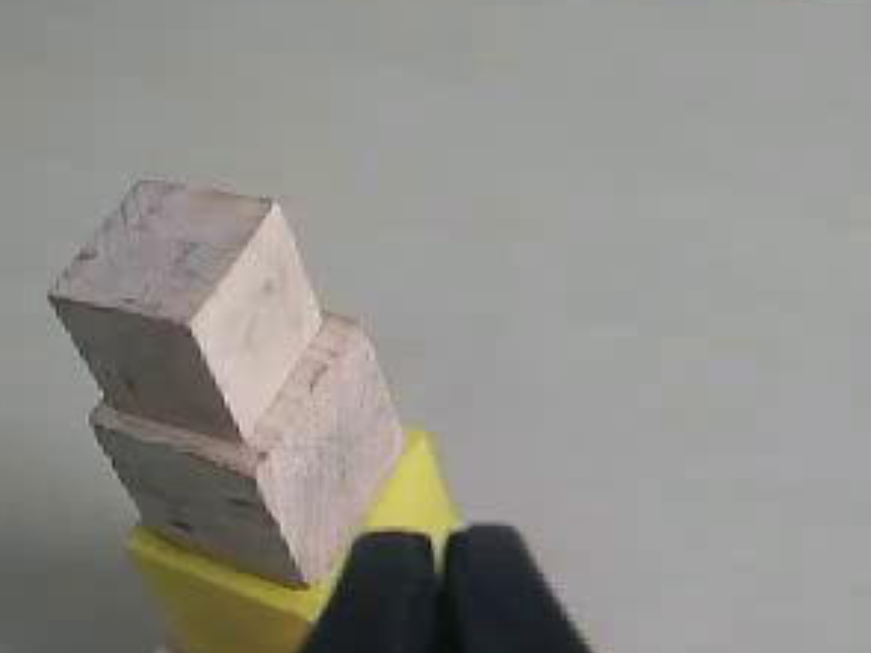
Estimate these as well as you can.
Input: the small greyish-beige cube located at (184, 305), width
Output: 5.3 cm
